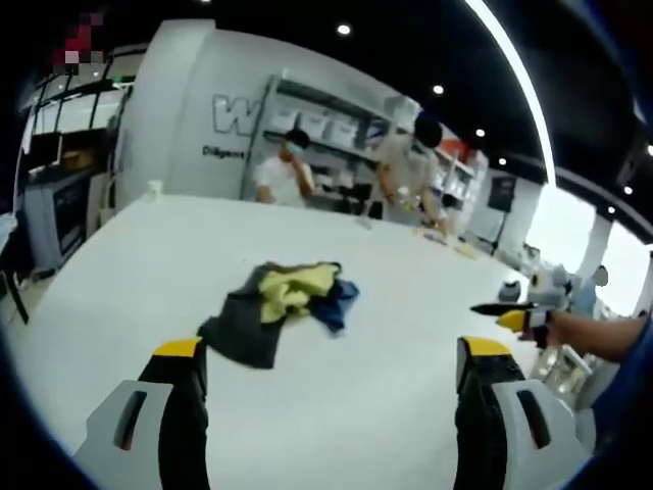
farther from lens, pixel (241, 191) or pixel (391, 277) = pixel (241, 191)
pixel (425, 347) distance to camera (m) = 0.37
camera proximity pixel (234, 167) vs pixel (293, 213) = pixel (293, 213)
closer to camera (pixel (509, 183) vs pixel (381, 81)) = pixel (509, 183)
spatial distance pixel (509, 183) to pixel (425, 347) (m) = 2.02
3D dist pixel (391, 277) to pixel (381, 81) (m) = 3.38
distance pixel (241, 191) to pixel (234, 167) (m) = 0.32
